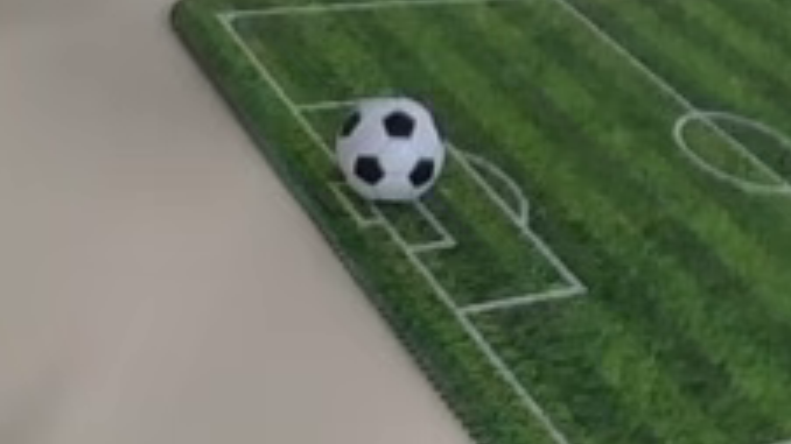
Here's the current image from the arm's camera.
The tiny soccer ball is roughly 2 centimetres across.
